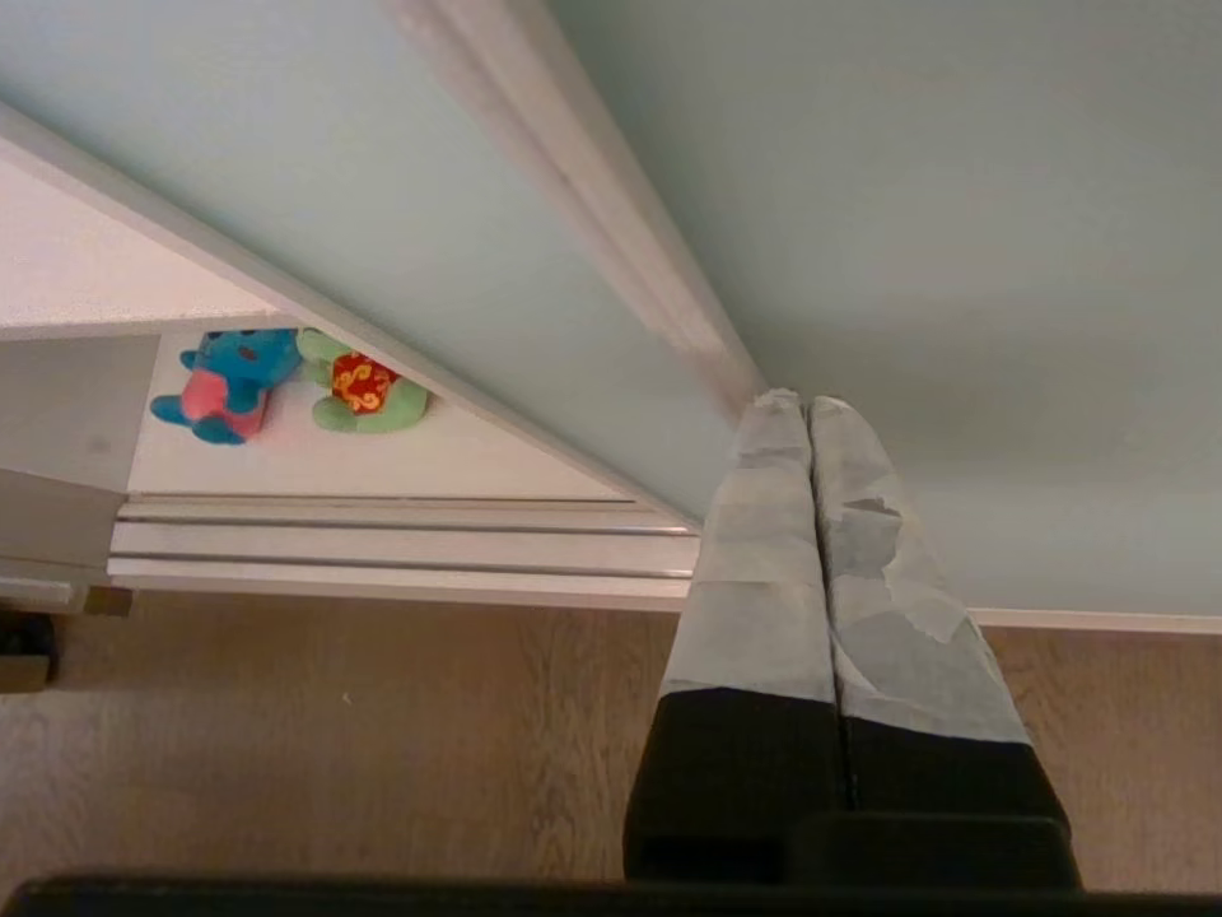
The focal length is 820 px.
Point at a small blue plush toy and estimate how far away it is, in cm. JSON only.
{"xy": [243, 361], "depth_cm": 87.3}
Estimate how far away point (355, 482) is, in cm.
90.6
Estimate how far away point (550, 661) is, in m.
0.902
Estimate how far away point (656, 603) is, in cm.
83.5
